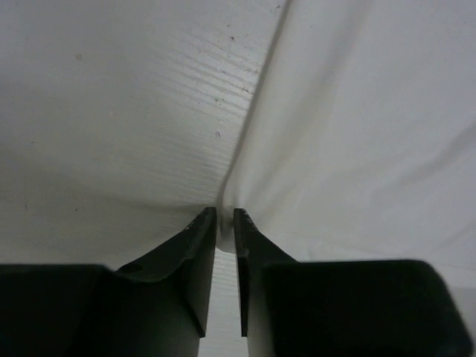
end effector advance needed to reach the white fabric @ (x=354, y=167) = 1.6 inches
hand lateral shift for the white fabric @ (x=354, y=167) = 3.2 inches right
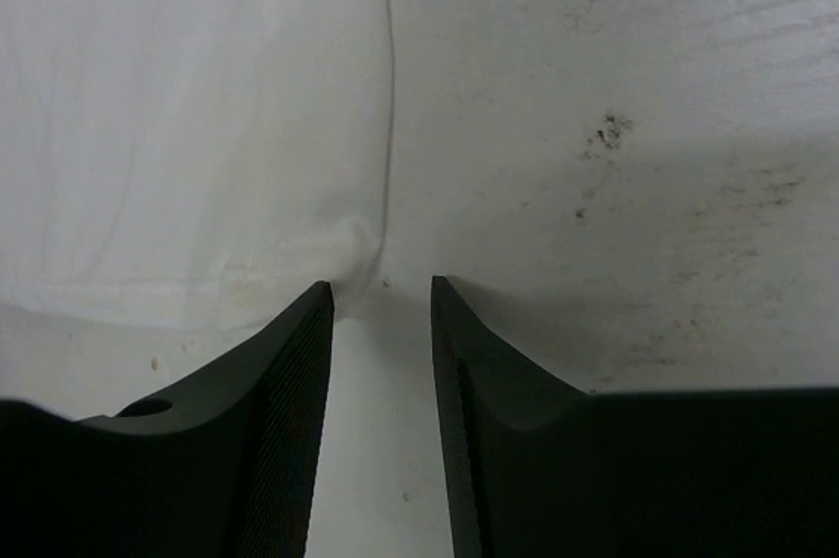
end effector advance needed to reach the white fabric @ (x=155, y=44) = 3.9 inches
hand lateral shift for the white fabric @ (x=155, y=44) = 3.2 inches left
